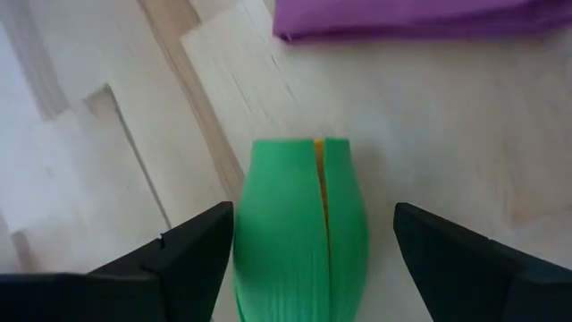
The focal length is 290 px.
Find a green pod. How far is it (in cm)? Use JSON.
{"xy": [300, 226], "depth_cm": 9.3}
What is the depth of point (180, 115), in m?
0.145
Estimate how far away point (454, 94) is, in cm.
12.4
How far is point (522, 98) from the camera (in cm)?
11.9
